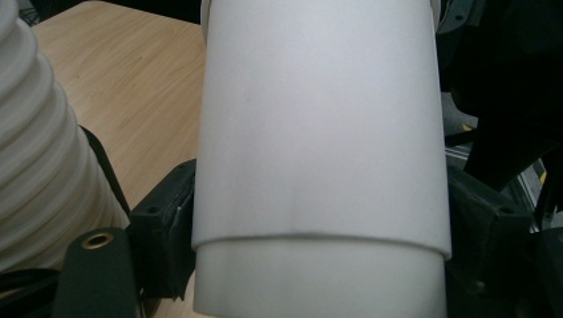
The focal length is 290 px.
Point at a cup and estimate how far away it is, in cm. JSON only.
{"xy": [318, 133], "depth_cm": 6.1}
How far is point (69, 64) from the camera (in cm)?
38.8
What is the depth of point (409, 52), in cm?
7.0
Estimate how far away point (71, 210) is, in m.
0.12
